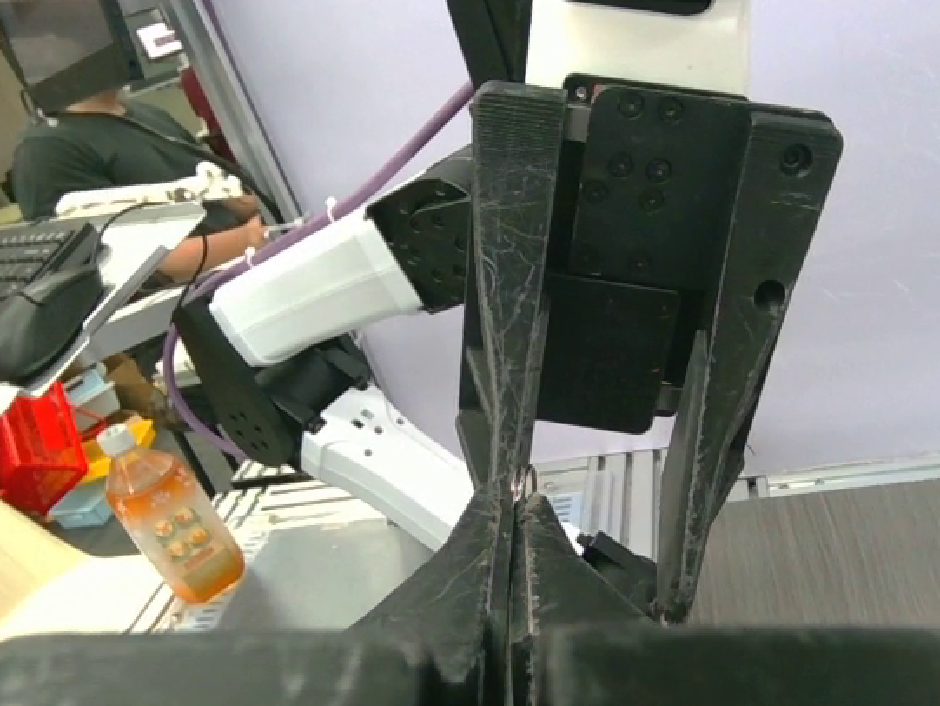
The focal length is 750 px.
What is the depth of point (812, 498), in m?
0.69
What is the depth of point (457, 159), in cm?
33.4
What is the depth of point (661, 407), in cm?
22.7
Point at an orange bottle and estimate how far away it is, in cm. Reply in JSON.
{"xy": [176, 529], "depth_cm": 73.7}
